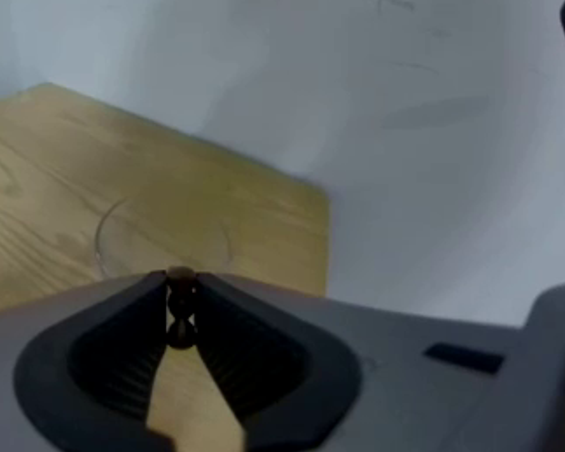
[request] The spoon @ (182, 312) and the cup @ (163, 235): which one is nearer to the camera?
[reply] the spoon
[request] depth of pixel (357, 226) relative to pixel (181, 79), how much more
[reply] roughly 6.1 inches
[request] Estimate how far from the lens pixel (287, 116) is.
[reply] roughly 14.7 inches
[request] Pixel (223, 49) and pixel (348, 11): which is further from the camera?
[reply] pixel (223, 49)
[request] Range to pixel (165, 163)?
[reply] roughly 13.4 inches
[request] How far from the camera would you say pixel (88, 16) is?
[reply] roughly 10.3 inches
